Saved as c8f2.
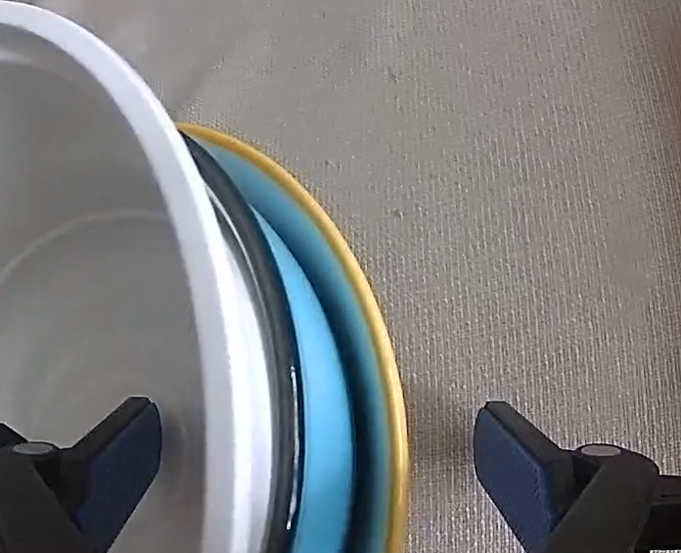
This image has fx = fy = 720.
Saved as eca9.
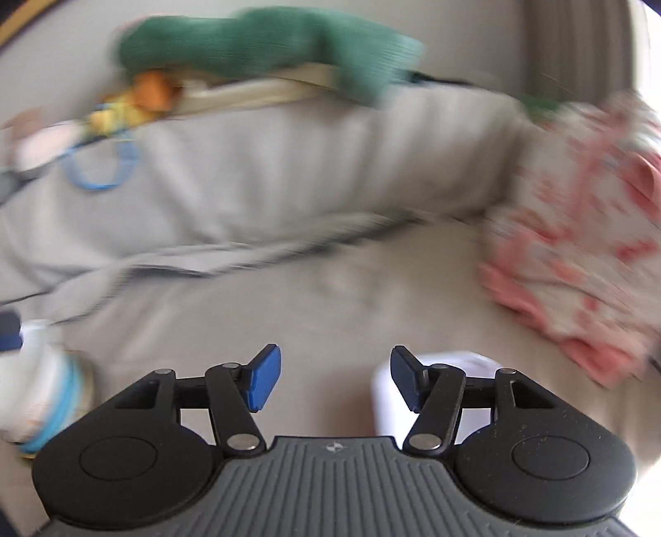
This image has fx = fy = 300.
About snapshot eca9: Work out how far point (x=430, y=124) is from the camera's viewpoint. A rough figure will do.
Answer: 52 centimetres
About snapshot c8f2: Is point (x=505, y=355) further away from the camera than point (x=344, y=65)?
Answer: No
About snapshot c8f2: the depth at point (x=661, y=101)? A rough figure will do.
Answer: 17 centimetres
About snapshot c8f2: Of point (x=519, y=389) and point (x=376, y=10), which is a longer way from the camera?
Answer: Point (x=376, y=10)
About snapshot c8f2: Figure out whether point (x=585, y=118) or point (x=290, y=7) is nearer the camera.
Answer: Point (x=585, y=118)
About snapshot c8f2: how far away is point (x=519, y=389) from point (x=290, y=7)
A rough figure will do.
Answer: 16 centimetres
